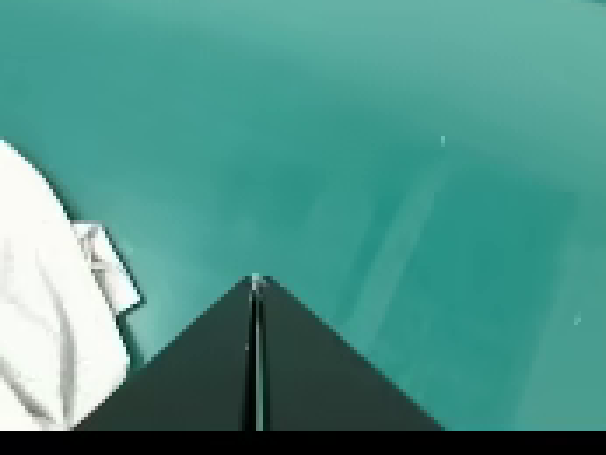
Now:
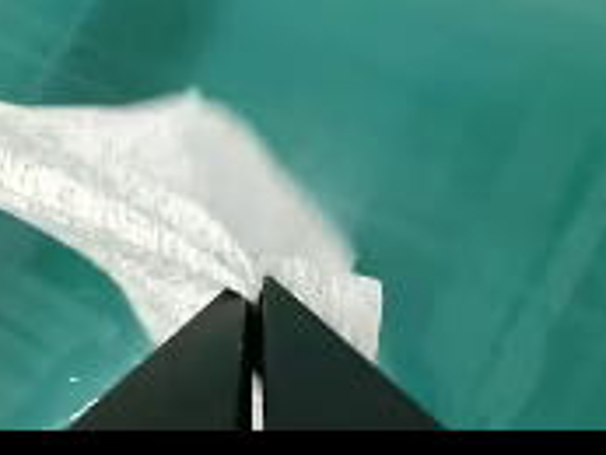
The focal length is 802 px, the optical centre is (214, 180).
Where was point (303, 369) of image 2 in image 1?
on the gripper
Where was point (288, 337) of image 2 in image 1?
on the gripper
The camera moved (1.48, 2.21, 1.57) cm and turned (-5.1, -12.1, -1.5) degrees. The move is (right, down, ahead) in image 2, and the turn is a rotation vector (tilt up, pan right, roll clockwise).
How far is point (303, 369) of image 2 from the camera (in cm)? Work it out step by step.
Match in image 1: it moves with the camera, so can't triangulate
Depth by eye ≈ 12.6 cm
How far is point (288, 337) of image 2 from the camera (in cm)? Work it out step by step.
Match in image 1: it moves with the camera, so can't triangulate
Depth by eye ≈ 13.8 cm
